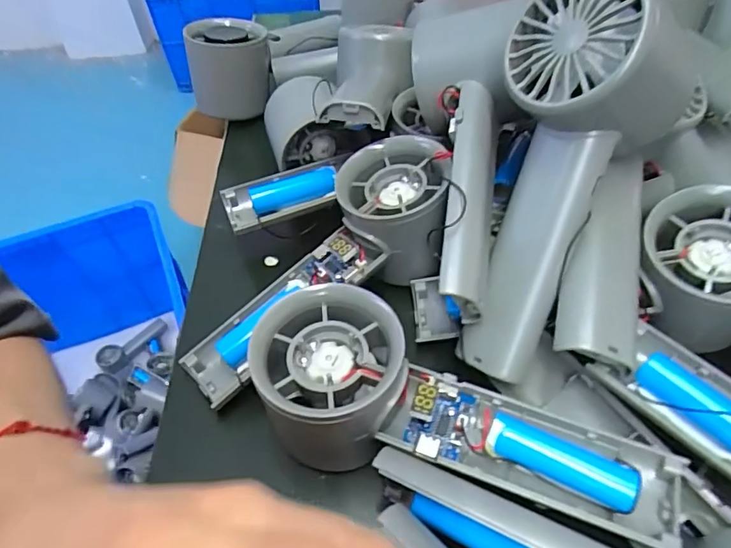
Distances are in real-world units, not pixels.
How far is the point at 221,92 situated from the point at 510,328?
1.311 ft

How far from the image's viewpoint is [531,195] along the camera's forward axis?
0.210 m

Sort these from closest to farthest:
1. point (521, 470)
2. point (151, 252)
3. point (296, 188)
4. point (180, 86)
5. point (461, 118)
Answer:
1. point (521, 470)
2. point (461, 118)
3. point (296, 188)
4. point (151, 252)
5. point (180, 86)

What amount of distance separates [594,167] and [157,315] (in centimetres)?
111.0

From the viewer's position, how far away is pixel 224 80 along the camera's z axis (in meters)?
0.471

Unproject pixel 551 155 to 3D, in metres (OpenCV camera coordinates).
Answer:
(0.076, -0.048, 0.206)

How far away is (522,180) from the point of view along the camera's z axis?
0.215 meters

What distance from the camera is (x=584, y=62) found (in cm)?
18.4

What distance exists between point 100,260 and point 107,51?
4.570ft

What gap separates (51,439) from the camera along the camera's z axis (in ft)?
0.666

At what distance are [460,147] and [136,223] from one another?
905 mm

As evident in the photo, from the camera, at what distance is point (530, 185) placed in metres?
0.211

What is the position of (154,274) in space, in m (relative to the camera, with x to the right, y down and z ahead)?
(-0.450, 0.002, 1.076)

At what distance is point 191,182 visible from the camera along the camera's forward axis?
3.426 feet

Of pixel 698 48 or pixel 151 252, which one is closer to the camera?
pixel 698 48

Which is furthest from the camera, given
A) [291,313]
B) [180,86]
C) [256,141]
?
[180,86]

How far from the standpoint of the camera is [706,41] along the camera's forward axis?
301mm

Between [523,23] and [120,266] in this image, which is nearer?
[523,23]

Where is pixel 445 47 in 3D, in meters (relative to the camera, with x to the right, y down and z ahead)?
(0.039, -0.110, 0.244)

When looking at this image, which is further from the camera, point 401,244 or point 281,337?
point 401,244

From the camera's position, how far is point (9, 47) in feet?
6.786

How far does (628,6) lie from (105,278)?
1112 millimetres

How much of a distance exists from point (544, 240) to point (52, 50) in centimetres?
243.0
